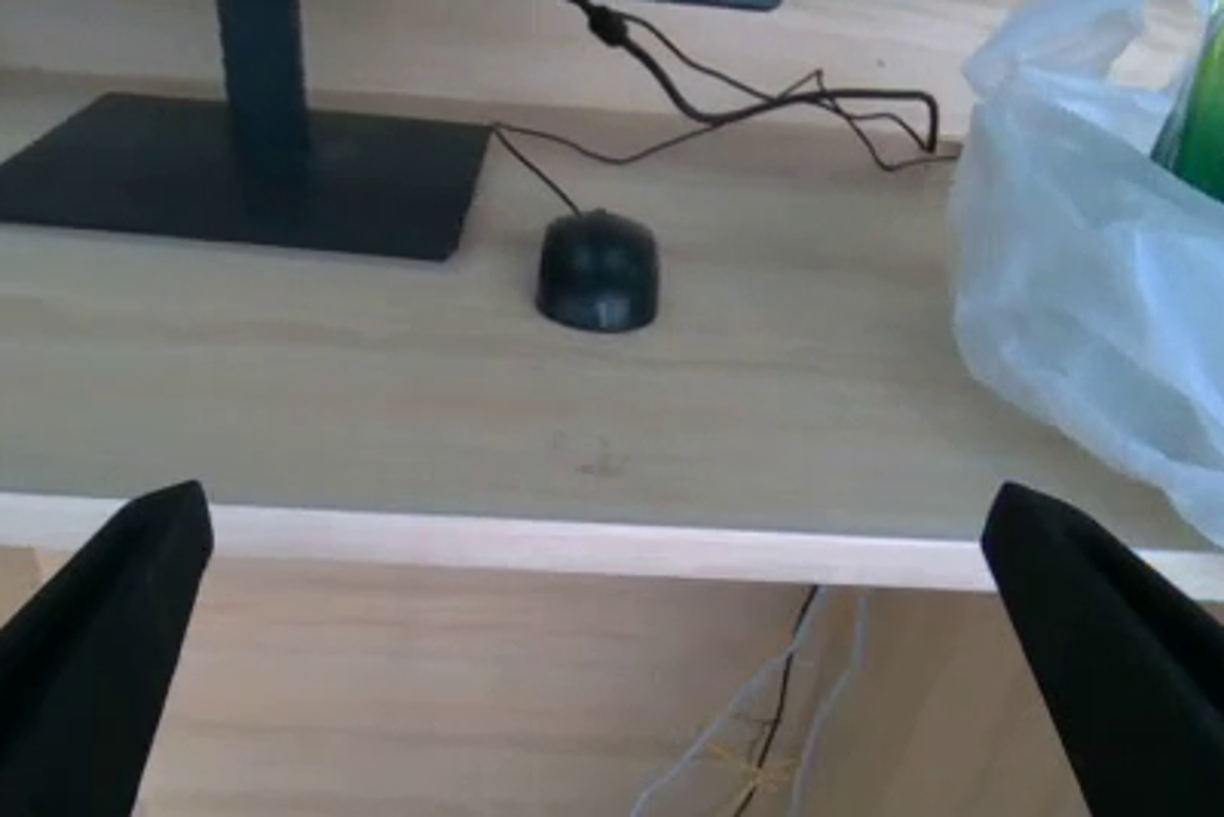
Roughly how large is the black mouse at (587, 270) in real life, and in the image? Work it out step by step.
True span ≈ 4.9 cm
Endpoints: (539, 265), (658, 278)
Apparent span = sqrt((658 - 539)^2 + (278 - 265)^2) = 120 px
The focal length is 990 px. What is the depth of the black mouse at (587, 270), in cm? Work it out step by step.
Depth = focal length * true span / apparent span = 990 * 4.9 / 120 = 40.4 cm
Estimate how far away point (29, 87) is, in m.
0.593
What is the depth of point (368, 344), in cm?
37.8
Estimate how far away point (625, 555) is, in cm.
29.6
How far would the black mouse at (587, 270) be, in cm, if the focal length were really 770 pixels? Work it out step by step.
Depth = focal length * true span / apparent span = 770 * 4.9 / 120 = 31.4 cm
